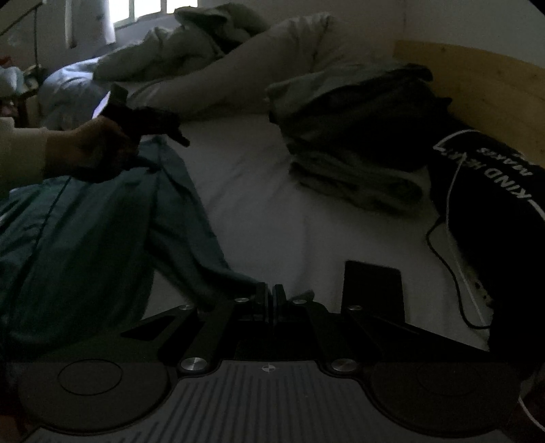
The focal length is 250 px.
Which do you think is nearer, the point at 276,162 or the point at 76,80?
the point at 276,162

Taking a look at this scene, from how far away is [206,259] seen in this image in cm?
29.1

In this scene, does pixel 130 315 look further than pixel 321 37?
No

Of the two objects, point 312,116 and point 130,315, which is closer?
point 130,315

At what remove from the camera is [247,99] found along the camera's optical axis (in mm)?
750

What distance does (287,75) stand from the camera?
0.75 metres

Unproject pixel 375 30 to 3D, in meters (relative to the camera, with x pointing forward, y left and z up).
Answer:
(0.967, -0.547, 1.034)

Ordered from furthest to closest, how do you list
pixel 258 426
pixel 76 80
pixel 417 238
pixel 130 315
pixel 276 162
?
pixel 76 80 > pixel 276 162 > pixel 417 238 > pixel 130 315 > pixel 258 426

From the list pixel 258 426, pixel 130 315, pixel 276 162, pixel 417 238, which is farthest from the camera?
pixel 276 162

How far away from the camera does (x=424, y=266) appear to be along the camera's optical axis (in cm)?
28.7

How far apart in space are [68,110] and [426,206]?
1144mm

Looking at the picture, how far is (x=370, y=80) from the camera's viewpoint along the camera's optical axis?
33.2 centimetres

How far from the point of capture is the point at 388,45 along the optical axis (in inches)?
39.86

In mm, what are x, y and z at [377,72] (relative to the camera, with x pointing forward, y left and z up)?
(337, -173, 253)

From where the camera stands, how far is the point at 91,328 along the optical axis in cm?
20.8

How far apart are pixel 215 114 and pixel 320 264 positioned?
650mm

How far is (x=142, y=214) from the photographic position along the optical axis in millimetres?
350

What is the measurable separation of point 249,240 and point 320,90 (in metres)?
0.26

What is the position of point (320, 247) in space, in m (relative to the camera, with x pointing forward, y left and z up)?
(0.317, -0.062, -0.024)

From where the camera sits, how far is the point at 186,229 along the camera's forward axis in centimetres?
33.3

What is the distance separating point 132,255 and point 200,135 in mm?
447

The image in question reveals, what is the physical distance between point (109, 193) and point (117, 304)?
0.829 feet

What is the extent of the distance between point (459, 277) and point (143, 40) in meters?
1.09
